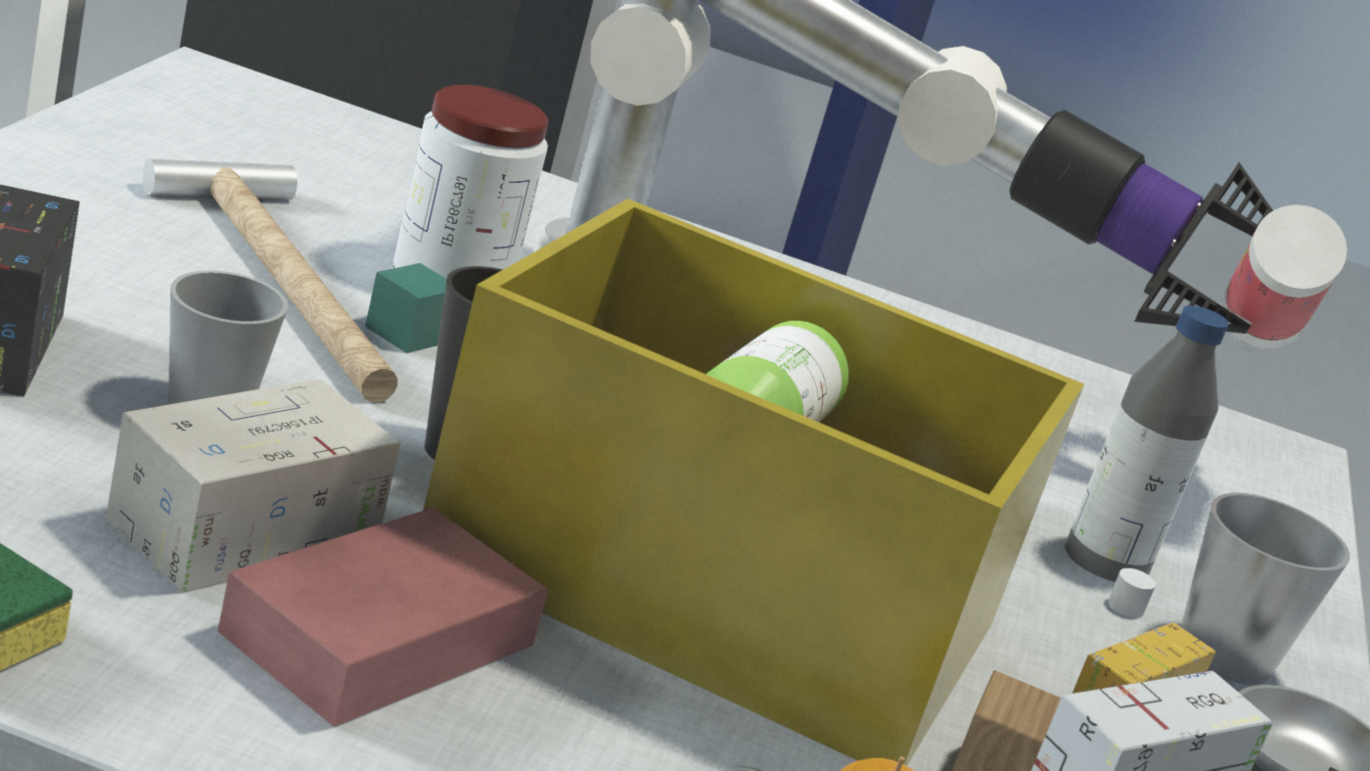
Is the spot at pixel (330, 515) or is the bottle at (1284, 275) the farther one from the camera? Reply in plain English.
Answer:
That would be the bottle at (1284, 275).
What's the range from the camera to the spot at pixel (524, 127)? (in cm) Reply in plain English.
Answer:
Close to 142.5 centimetres.
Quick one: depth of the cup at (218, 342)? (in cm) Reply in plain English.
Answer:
The camera is 119.4 centimetres from the cup at (218, 342).
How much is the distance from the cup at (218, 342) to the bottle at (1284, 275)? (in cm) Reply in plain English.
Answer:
It comes to 69.4 centimetres.
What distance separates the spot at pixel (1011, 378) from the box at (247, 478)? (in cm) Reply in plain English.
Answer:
It comes to 44.1 centimetres.
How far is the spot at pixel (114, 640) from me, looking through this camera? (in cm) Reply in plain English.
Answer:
102.0 centimetres, roughly.
